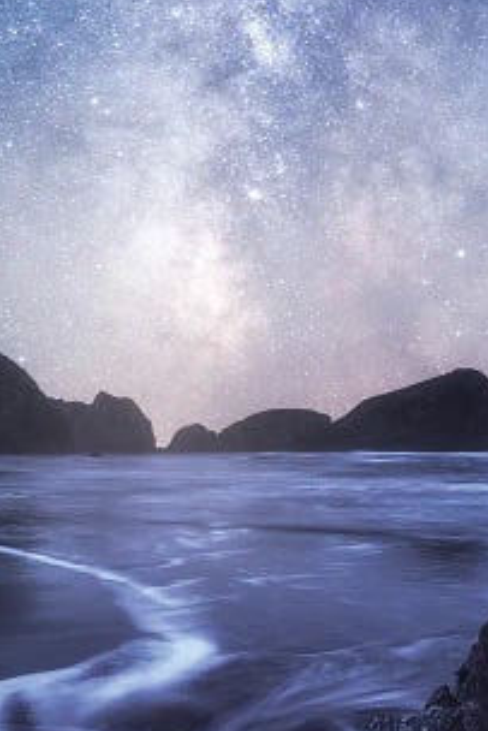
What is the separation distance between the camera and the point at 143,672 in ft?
16.5

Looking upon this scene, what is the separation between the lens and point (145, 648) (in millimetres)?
5608

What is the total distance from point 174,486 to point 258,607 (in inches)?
743

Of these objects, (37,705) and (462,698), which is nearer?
(462,698)

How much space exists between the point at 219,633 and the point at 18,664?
4.73 feet

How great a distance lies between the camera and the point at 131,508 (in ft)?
56.4

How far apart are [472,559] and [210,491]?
14.6 m

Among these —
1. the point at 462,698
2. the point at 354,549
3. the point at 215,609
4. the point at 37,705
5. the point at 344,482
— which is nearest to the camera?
the point at 462,698

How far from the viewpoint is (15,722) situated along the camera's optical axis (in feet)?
13.1

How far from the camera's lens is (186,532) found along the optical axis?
12.6 m

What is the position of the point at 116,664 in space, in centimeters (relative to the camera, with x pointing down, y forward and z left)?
(160, 515, 69)

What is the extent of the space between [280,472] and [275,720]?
37.4 m

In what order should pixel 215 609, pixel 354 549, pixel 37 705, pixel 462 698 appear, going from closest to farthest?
pixel 462 698, pixel 37 705, pixel 215 609, pixel 354 549

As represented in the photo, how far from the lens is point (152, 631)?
606 cm

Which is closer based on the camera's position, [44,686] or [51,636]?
[44,686]

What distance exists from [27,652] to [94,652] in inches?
15.1

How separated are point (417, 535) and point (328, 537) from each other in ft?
4.27

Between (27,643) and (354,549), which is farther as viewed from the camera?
(354,549)

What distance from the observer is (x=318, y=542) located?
1147 cm

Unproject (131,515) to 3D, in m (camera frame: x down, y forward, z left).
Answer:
(2.45, 15.48, 1.90)

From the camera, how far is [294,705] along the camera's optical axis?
434cm

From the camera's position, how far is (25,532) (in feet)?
38.8

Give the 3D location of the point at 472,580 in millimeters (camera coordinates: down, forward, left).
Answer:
(1833, 8087, -2001)
